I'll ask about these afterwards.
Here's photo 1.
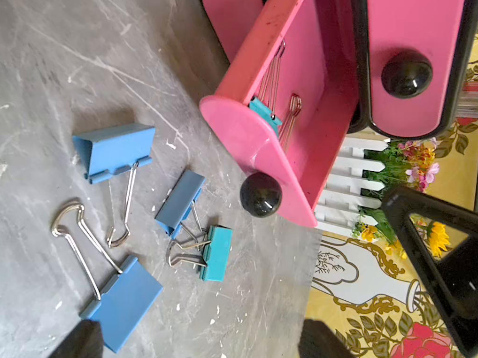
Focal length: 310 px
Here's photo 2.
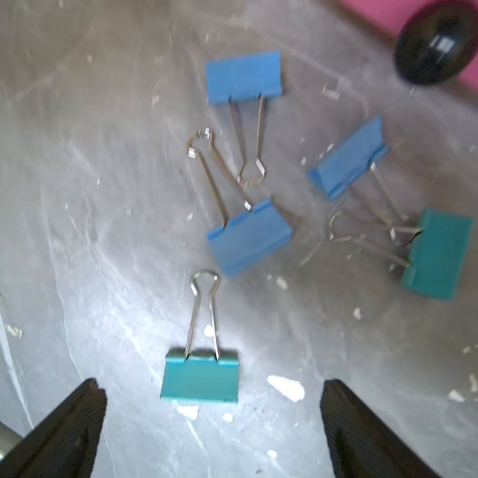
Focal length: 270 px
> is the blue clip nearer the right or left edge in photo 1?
Left
